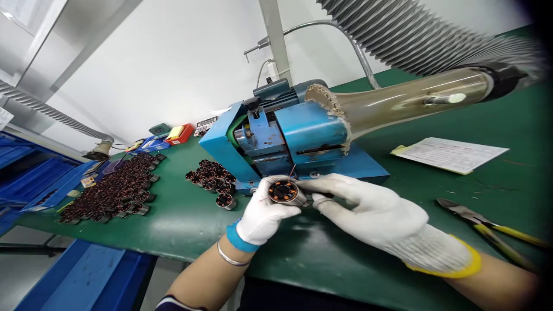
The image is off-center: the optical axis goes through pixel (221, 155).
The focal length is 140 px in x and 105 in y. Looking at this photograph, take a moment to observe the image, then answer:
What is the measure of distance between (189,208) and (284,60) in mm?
753

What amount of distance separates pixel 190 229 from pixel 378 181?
42.4 centimetres

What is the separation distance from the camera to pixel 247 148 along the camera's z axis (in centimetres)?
23.5

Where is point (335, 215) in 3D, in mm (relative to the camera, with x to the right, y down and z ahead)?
(135, 94, 161)

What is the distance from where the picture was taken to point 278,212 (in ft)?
0.574

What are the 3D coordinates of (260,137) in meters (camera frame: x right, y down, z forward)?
(0.072, -0.044, 0.253)

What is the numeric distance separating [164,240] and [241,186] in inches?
11.42

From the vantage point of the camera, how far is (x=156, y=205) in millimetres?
500

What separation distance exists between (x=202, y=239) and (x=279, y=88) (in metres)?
0.551

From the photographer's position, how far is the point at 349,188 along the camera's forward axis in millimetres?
155

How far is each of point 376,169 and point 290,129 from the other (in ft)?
0.607

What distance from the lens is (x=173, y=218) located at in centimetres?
42.2

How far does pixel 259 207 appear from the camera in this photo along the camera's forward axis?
0.643 feet

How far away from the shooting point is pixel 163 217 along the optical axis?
1.450 feet

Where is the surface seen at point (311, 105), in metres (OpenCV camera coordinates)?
(0.164, -0.120, 0.248)

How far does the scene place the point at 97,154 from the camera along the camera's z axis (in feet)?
3.200

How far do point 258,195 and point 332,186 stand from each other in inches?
3.82

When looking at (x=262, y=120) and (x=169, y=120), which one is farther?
(x=169, y=120)

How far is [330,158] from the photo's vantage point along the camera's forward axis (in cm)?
22.5
